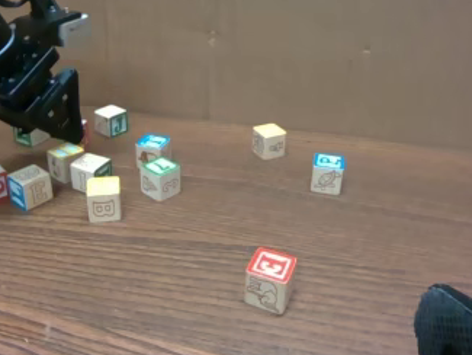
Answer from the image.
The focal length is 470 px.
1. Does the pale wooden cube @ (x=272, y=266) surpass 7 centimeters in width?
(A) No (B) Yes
(A)
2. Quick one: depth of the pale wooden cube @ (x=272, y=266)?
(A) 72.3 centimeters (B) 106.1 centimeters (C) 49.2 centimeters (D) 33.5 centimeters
(D)
